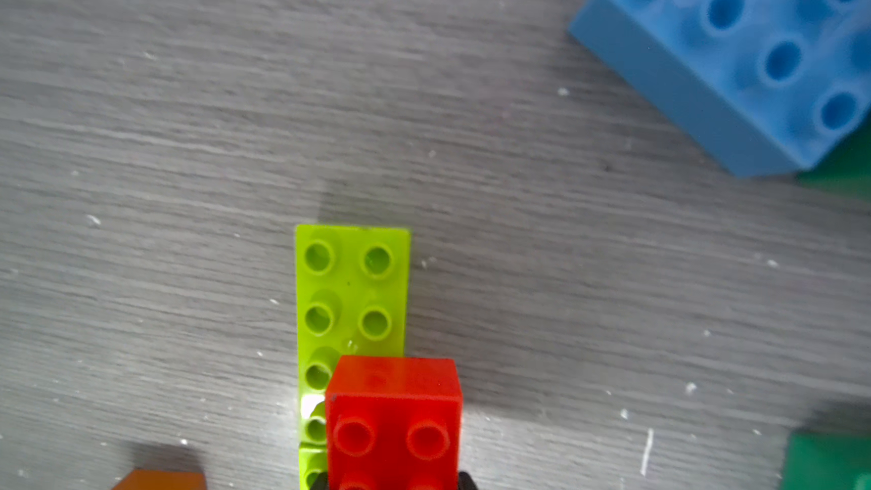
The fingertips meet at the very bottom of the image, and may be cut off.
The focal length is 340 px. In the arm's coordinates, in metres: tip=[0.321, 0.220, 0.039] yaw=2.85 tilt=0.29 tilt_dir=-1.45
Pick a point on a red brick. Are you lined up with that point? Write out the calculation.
Red brick: at (394, 439)
Where the gripper would land: (398, 488)
Gap right in the picture ≈ 0.000 m
Gap up in the picture ≈ 0.023 m
Picture right, in the arm's axes = (cos(yaw), sin(yaw)) = (cos(2.85), sin(2.85)) = (-0.958, 0.287)
Picture up, in the arm's axes = (-sin(yaw), cos(yaw)) = (-0.287, -0.958)
Move = gap right × picture right + gap up × picture up = 0.000 × (-0.958, 0.287) + 0.023 × (-0.287, -0.958) = (-0.007, -0.022) m
New position = tip + move = (0.321, 0.220) + (-0.007, -0.022) = (0.314, 0.198) m
Length of the move = √((-0.007)² + (-0.022)²) = 0.023 m
Lined up (within 0.02 m)? 0.023 ≥ 0.02, so no
